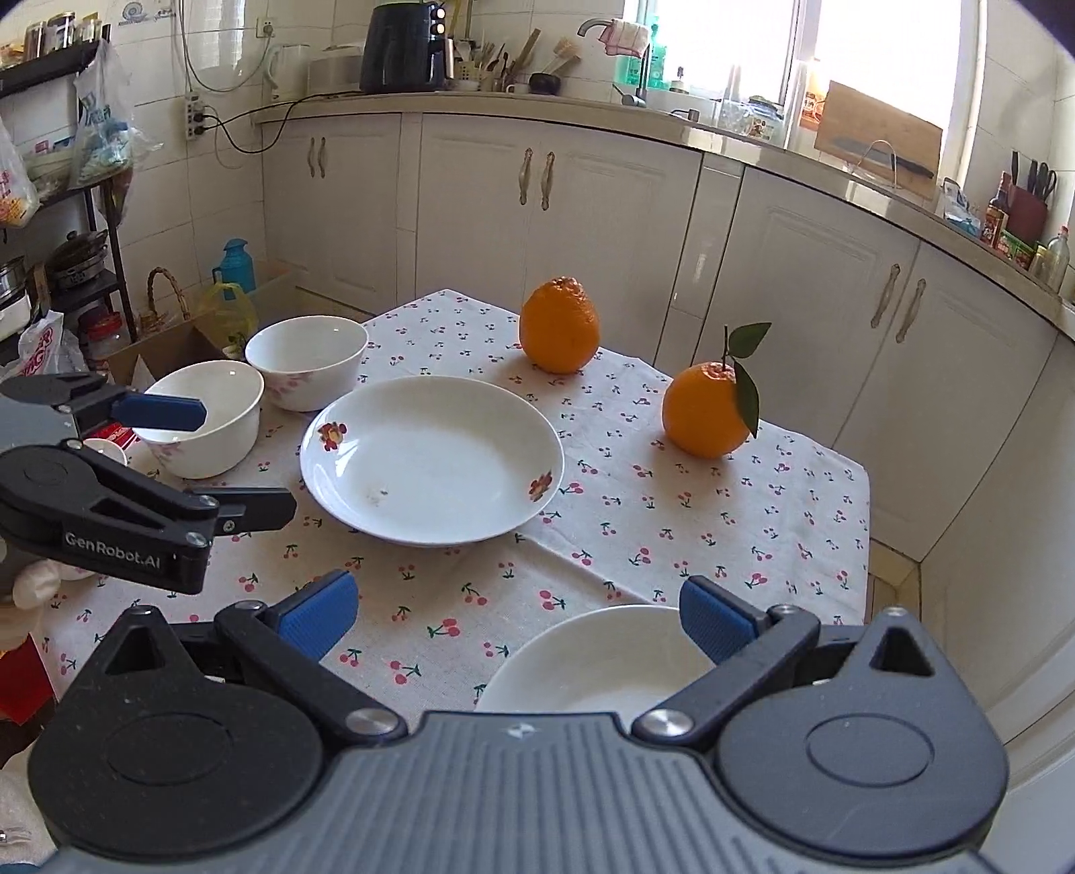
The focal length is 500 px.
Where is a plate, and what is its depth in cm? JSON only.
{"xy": [412, 459], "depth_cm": 37.1}
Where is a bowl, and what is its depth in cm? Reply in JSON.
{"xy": [315, 377], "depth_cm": 36.2}
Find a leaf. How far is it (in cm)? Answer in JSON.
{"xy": [748, 402], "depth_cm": 36.7}
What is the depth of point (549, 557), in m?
0.315
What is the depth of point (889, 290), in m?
0.731
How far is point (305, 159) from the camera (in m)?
1.362
